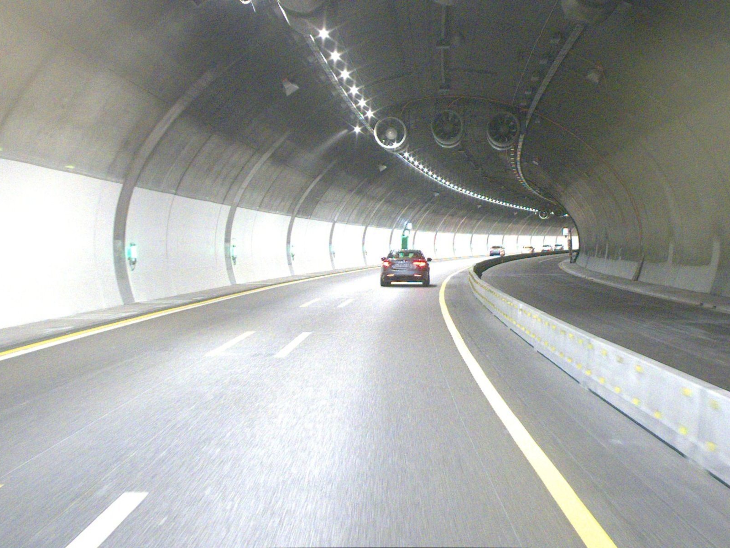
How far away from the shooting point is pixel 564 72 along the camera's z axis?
53.3m

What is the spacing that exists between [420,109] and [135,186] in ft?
112

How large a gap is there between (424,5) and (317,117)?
17.2m

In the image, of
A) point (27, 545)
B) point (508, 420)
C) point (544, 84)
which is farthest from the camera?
point (544, 84)

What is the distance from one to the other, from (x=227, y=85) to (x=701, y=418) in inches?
1238

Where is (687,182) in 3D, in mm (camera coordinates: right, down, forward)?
(11532, -3229, 55661)

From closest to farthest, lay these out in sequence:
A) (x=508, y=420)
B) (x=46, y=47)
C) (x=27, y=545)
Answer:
(x=27, y=545)
(x=508, y=420)
(x=46, y=47)

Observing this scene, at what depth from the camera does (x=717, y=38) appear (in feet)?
118

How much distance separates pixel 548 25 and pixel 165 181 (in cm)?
1226

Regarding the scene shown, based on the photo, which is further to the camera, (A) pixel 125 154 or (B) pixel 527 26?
(B) pixel 527 26

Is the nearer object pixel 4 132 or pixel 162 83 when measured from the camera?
pixel 4 132

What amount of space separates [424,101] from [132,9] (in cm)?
4416

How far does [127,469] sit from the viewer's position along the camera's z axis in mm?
10558

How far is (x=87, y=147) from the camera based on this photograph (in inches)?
1278

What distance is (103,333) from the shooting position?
25880 millimetres

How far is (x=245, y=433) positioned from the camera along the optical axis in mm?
12575

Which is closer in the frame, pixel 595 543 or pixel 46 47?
pixel 595 543

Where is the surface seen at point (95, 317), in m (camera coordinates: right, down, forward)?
(-5.20, 0.84, 30.17)

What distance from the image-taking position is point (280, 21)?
125 ft

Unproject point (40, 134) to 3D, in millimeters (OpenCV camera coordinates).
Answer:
(-5895, -2509, 28508)

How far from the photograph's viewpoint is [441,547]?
7827 mm

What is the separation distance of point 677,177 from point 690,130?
8.51 metres

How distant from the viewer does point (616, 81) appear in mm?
50652
